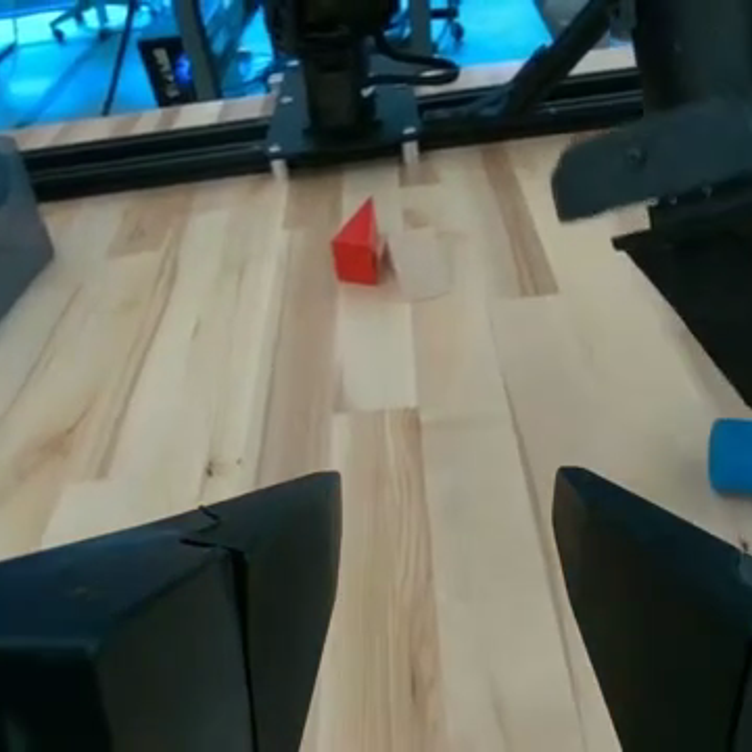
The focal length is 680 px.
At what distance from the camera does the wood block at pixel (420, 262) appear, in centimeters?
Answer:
Close to 43.4 centimeters.
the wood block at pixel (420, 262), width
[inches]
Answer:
I'd put it at 1.4 inches.
